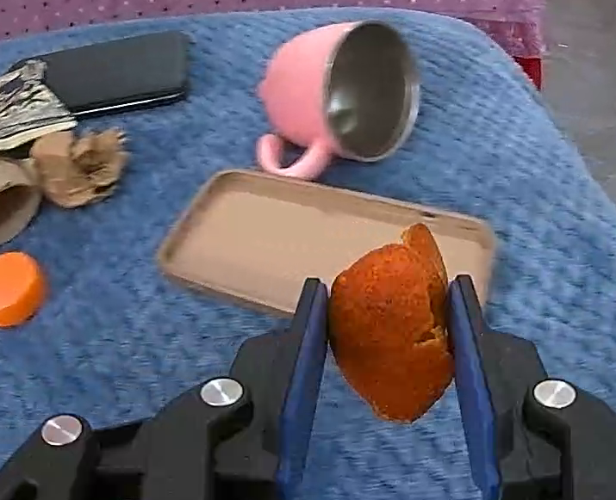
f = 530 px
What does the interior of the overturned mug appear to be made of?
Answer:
The interior of the mug appears to be made of metal.
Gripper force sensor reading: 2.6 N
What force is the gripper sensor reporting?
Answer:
2.6 N
The spot at (x=301, y=241): how much farther than point (x=59, y=406), in inches? Roughly is fine.
Answer:
About 2 inches.
I want to know how far the spot at (x=301, y=241) is from point (x=148, y=7). Answer in inches. Roughly is fine.
Answer:
About 33 inches.
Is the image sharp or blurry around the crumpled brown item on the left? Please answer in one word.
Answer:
Blurry
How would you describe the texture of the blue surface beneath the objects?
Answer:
The blue surface has a soft, bumpy, fabric-like texture.
